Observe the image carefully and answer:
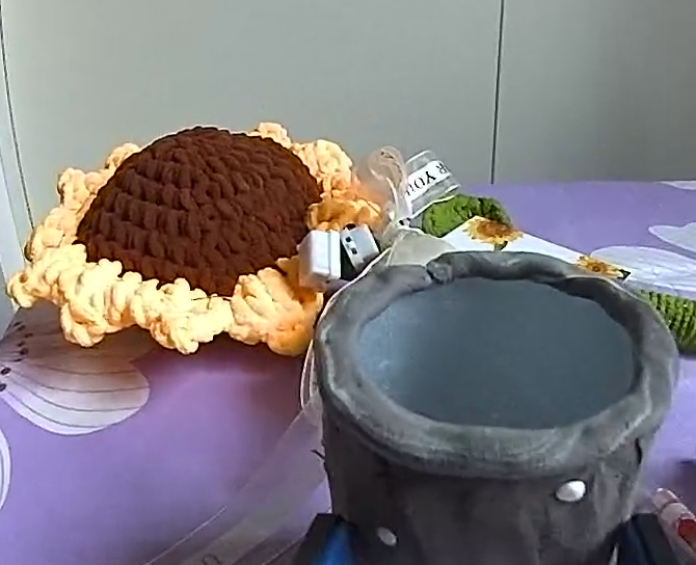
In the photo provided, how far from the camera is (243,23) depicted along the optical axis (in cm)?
58.7

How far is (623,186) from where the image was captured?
0.487 meters

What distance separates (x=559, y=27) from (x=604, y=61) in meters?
0.071

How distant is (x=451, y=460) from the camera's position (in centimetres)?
9.0

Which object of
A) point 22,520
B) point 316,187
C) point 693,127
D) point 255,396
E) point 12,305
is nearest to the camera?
point 22,520

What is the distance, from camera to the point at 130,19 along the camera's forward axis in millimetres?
566

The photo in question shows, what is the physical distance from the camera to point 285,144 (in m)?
0.402

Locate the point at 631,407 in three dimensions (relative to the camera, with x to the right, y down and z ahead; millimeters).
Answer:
(45, 20, 93)

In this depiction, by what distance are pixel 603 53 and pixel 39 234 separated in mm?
602

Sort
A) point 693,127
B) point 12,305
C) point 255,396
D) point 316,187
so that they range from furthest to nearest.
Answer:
point 693,127
point 12,305
point 316,187
point 255,396

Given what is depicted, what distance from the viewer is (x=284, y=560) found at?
18.5 centimetres

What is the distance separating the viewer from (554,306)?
12.8cm

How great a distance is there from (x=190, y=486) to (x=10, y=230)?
515 mm

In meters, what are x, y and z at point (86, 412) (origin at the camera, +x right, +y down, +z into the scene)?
(-0.119, 0.053, 0.265)

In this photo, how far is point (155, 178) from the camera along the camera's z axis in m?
0.299

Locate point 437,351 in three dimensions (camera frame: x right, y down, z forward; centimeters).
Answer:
(1.9, 1.4, 13.3)

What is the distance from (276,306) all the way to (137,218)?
0.265 feet

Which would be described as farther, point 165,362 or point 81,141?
point 81,141

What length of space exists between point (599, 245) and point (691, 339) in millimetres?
129

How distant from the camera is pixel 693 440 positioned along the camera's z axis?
216 millimetres

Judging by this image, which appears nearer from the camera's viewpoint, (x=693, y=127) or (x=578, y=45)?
(x=578, y=45)

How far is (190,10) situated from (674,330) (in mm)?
524

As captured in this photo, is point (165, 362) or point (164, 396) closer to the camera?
point (164, 396)
